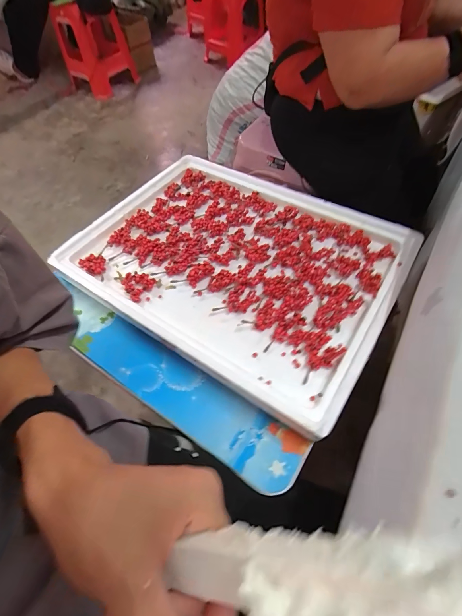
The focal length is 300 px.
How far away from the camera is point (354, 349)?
1.541 ft

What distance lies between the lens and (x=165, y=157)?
5.963ft

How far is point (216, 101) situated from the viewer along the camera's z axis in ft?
4.856

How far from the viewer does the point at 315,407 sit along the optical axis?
417 mm

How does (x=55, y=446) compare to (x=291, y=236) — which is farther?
(x=291, y=236)

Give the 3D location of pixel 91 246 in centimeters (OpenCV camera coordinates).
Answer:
(-29.3, -12.8, 63.8)

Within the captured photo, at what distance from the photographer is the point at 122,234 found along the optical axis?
0.655 m

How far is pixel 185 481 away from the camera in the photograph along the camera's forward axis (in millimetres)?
172

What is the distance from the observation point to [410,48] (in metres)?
0.573

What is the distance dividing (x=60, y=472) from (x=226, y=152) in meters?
1.834

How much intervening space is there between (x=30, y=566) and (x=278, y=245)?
0.580 metres

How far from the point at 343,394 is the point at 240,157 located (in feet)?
2.720

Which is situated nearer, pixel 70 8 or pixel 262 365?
pixel 262 365

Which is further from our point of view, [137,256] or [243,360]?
[137,256]

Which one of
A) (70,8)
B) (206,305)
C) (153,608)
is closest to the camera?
(153,608)

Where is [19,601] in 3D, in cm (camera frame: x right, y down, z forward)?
(-18.6, 25.7, 26.7)

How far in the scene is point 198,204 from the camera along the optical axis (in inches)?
28.31

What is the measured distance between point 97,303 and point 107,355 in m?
0.115

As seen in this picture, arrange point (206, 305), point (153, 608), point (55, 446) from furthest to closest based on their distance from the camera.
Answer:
1. point (206, 305)
2. point (55, 446)
3. point (153, 608)

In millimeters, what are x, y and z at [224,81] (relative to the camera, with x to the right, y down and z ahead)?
(-31, -1056, 1415)

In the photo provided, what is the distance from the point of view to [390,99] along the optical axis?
0.693 m

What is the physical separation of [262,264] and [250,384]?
256mm

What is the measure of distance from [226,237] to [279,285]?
17.0 centimetres
